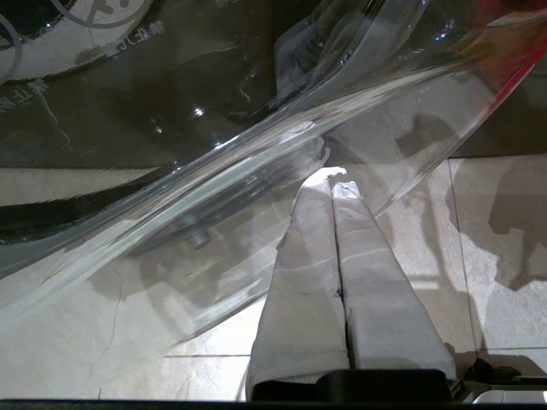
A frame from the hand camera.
Question: Which is closest to the camera between the surface at (x=508, y=198) and the surface at (x=477, y=361)?
Answer: the surface at (x=477, y=361)

Question: The surface at (x=469, y=333) — depth (centimeters)? A rough figure will do.
Answer: 66 cm

Question: What is the distance between the camera and the surface at (x=499, y=273) (centimeters)? A rough figure will do.
Answer: 69 cm

Question: Camera-to-surface at (x=91, y=363) range (centimeters)? A rough figure will do.
Answer: 67 cm

Question: What is the depth value of the surface at (x=517, y=192) (centimeters)? A rough figure will do.
Answer: 74 cm

Question: How far into the scene is the surface at (x=149, y=378), counting from the camera (centimeters)? A rough figure will do.
Answer: 66 cm

